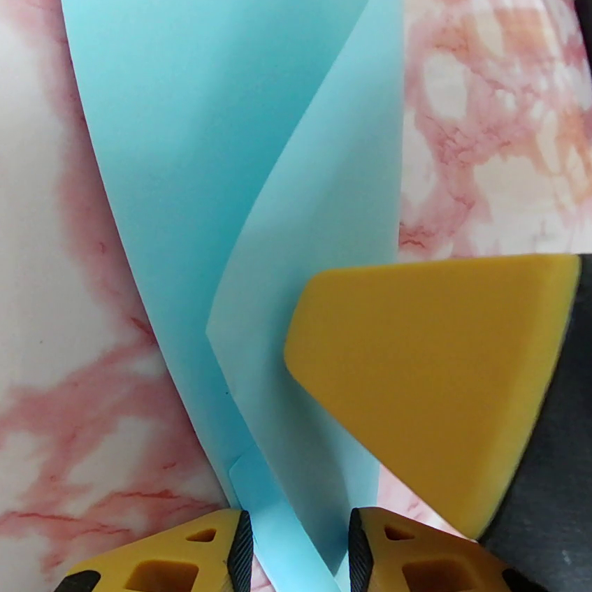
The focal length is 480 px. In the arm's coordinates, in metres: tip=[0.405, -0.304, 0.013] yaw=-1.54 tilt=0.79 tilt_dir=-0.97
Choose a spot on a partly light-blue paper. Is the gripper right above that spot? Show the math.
Partly light-blue paper: at (240, 79)
Spot straight below the gripper: (264, 507)
Gap right in the picture ≈ -0.005 m
Gap up in the picture ≈ 0.087 m
Picture right, in the arm's axes = (cos(yaw), sin(yaw)) = (cos(-1.54), sin(-1.54)) = (0.031, -1.000)
Picture up, in the arm's axes = (-sin(yaw), cos(yaw)) = (1.000, 0.031)
Move = gap right × picture right + gap up × picture up = -0.005 × (0.031, -1.000) + 0.087 × (1.000, 0.031) = (0.087, 0.008) m
New position = tip + move = (0.405, -0.304) + (0.087, 0.008) = (0.492, -0.296) m
Length of the move = √(0.087² + 0.008²) = 0.087 m
Lined up (within 0.02 m)? 0.087 ≥ 0.02, so no
